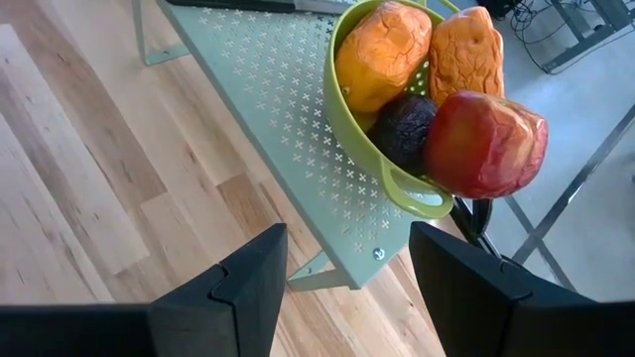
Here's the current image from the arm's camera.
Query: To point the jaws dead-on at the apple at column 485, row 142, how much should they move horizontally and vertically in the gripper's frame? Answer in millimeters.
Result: right 69 mm and up 17 mm
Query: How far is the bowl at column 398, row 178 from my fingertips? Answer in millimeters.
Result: 85 mm
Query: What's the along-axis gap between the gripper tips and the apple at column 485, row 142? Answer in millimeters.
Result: 59 mm
